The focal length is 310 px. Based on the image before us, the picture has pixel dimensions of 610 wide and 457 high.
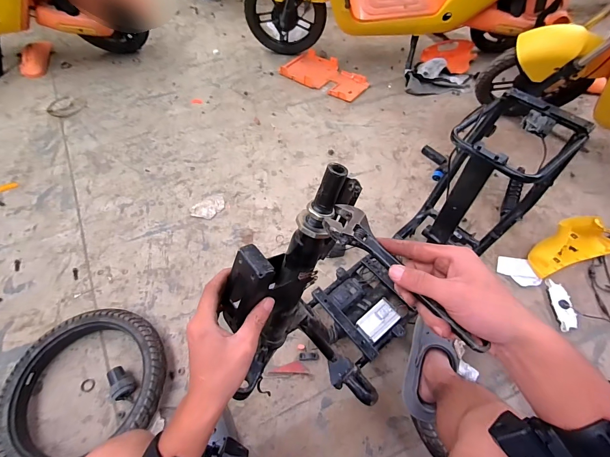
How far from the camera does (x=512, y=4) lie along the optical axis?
1400 millimetres

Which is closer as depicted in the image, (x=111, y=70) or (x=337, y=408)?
(x=337, y=408)

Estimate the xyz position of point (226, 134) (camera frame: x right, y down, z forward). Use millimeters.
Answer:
(-334, -398, 1310)

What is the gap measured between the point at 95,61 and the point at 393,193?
1.595 meters

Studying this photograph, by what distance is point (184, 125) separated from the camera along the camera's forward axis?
1.328 metres

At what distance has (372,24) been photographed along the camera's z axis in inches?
55.52

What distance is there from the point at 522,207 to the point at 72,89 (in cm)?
182.9

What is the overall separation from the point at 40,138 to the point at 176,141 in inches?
20.95

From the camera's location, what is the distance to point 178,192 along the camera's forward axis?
3.681ft

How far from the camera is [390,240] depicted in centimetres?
32.9

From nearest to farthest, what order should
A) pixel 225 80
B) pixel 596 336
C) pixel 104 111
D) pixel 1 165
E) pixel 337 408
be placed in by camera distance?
pixel 337 408
pixel 596 336
pixel 1 165
pixel 104 111
pixel 225 80

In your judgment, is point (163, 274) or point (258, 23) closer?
point (163, 274)

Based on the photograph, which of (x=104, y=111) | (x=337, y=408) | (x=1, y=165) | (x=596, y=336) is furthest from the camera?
(x=104, y=111)

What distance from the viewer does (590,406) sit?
23.4 cm

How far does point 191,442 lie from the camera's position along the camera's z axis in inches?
11.74

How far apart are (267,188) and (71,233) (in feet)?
2.165

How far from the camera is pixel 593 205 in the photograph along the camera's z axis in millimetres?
1137

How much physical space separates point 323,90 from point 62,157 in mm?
1135

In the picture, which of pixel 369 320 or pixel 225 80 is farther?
pixel 225 80

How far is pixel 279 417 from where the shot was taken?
0.751 meters

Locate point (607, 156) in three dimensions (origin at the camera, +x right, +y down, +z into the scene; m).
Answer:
(1.250, -0.296, 1.281)

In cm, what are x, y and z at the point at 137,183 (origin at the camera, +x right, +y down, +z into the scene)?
(-62.3, -16.7, 115.2)

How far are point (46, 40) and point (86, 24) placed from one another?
0.437m
